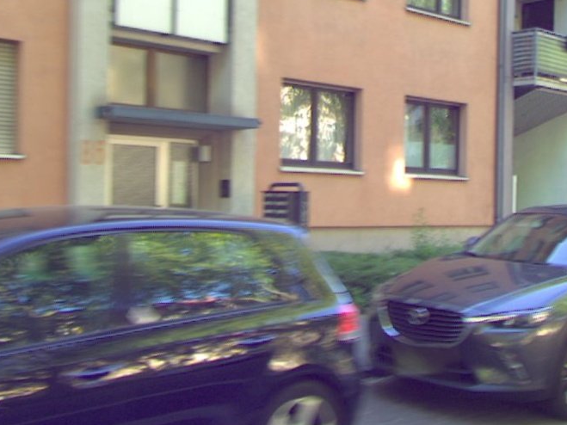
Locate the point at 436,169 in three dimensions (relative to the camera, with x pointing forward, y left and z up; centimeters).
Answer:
(1592, -285, 79)

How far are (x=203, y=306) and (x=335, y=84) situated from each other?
9.96 m

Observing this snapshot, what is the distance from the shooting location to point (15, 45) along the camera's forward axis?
417 inches

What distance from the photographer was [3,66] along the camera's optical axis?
414 inches

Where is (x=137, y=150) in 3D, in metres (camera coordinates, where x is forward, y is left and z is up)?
(11.93, 2.05, 0.83)

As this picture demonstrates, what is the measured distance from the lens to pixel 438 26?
15.7 metres

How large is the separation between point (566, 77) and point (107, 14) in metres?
10.2

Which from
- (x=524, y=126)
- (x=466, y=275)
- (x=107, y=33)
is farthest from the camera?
(x=524, y=126)

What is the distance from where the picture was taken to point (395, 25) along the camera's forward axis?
14878mm

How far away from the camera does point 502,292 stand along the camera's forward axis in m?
6.10

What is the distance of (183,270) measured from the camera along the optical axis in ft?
16.5

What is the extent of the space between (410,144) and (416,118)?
50 cm

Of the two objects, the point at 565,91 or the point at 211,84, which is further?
the point at 565,91

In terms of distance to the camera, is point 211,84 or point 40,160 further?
point 211,84

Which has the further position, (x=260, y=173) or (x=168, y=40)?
(x=260, y=173)

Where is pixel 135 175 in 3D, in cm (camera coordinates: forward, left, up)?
(1198, 208, 50)

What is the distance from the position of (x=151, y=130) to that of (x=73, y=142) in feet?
4.77

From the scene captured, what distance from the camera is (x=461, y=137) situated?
644 inches

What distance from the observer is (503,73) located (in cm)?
1676

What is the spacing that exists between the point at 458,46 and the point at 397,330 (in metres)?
10.4

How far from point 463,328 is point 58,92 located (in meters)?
6.67

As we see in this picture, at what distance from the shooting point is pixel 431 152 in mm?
15900

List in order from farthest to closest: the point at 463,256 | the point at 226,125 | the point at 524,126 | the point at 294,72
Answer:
the point at 524,126
the point at 294,72
the point at 226,125
the point at 463,256
